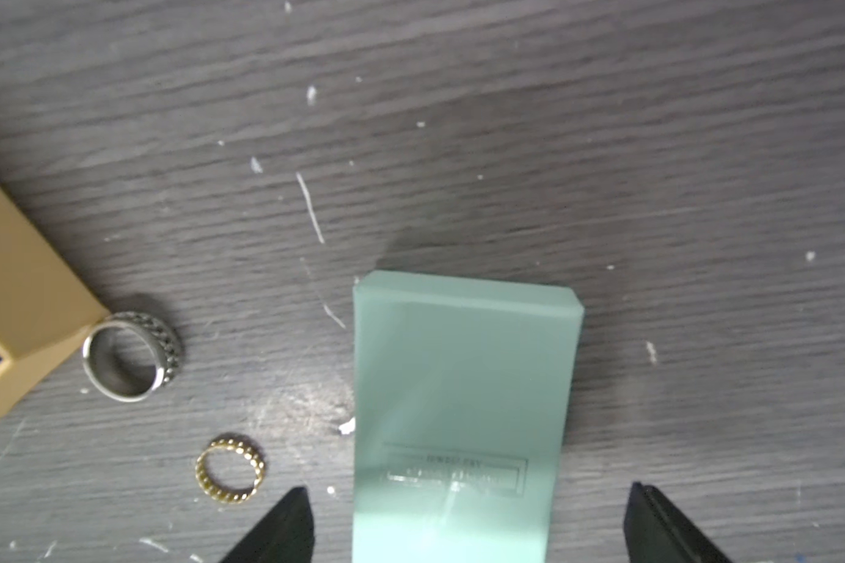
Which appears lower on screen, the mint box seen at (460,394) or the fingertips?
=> the fingertips
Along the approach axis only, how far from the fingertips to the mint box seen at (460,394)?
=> 9 millimeters
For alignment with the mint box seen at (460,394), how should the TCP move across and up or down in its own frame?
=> left 6 millimeters; up 23 millimeters
